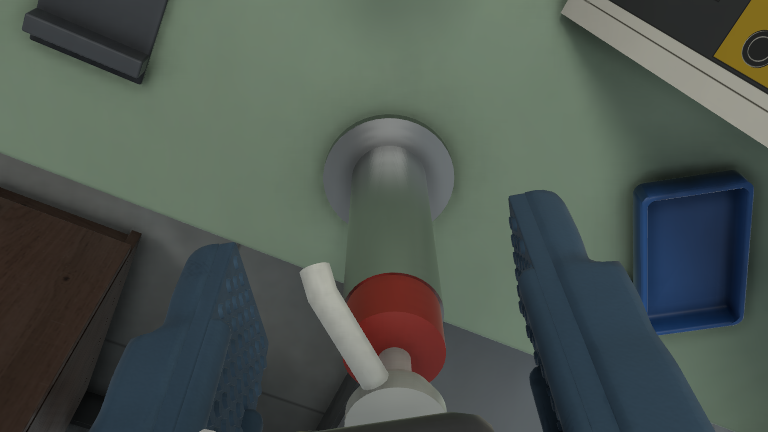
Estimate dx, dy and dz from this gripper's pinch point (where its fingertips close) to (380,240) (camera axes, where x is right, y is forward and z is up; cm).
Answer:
(-0.1, 9.6, 0.4)

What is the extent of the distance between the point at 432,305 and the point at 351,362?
4.8 centimetres

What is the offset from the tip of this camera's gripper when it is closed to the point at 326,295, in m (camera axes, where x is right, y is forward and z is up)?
(-0.014, 0.022, -0.007)

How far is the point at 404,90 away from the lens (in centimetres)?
32.0

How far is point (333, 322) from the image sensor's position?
18.3 cm

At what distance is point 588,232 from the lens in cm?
35.5

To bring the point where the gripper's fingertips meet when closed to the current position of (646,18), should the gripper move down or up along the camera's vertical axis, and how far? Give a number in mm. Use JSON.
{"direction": "up", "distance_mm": 85}

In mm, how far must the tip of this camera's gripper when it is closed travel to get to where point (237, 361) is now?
36

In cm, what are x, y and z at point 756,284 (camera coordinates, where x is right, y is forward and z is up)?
(18.8, 37.0, -3.5)

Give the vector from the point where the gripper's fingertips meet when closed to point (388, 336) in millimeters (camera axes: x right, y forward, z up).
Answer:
(2, 61, -24)

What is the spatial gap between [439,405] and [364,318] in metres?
0.038

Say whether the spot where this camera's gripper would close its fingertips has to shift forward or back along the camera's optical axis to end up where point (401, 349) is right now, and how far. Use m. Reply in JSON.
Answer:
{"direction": "forward", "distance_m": 0.062}

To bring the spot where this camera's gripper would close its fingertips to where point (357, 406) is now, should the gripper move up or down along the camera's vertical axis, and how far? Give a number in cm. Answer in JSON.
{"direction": "down", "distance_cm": 3.8}

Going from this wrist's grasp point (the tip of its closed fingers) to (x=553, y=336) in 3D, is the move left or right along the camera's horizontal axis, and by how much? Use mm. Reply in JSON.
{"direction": "right", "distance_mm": 26}

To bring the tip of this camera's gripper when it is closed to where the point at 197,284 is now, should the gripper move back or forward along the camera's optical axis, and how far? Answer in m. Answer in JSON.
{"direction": "back", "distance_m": 0.019}

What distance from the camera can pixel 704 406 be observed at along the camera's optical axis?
1.339ft

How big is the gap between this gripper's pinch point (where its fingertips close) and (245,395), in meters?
0.038

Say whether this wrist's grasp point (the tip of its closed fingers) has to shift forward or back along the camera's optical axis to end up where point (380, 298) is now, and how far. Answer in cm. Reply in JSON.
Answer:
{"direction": "forward", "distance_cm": 6.7}

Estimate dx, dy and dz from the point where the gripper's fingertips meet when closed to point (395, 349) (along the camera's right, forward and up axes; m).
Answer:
(0.004, 0.061, -0.028)
